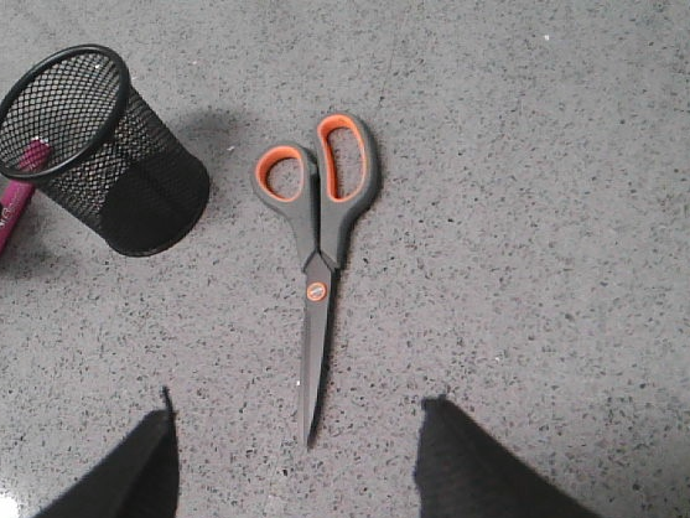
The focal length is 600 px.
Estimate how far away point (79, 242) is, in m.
0.419
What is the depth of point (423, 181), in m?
0.341
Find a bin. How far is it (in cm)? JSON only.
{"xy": [105, 148], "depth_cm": 31.2}
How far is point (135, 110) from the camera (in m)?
0.325
